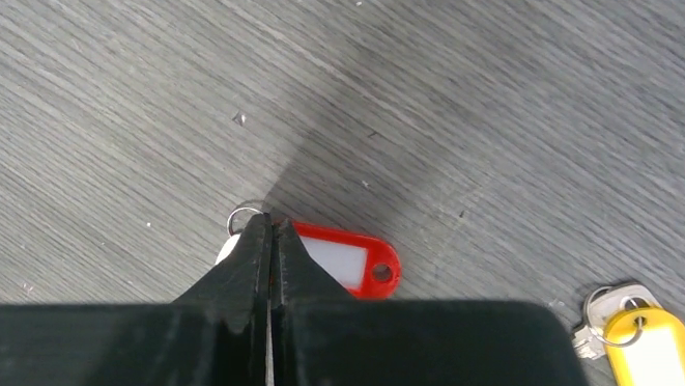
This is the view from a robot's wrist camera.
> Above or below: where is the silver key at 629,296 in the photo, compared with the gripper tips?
Below
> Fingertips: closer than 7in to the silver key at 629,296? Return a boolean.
True
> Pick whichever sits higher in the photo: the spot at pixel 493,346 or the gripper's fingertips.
The gripper's fingertips
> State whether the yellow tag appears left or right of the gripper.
Right
